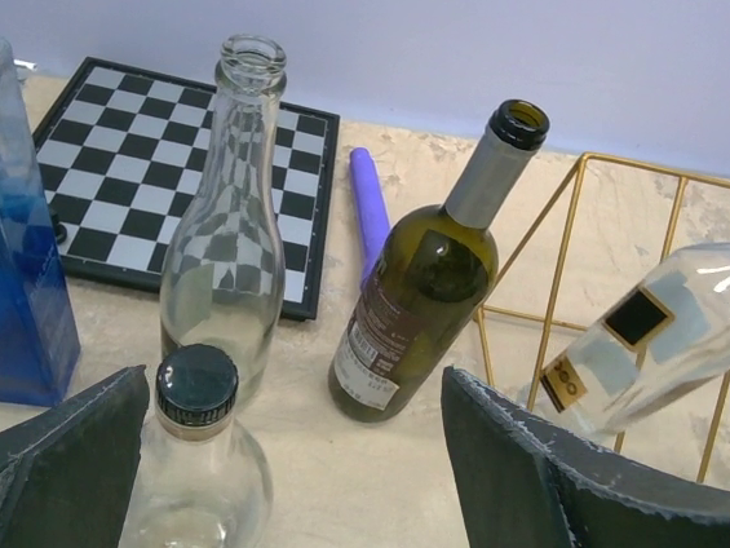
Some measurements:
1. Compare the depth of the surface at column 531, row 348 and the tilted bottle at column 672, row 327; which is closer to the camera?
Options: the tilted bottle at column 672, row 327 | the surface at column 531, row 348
the tilted bottle at column 672, row 327
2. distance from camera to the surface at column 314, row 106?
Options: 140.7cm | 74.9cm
74.9cm
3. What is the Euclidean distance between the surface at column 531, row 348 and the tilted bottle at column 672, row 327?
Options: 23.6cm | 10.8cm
23.6cm
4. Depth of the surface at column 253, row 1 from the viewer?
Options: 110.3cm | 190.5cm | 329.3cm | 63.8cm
63.8cm
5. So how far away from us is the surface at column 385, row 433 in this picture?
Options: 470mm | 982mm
470mm
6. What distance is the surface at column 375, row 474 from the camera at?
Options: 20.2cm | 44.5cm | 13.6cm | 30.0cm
44.5cm
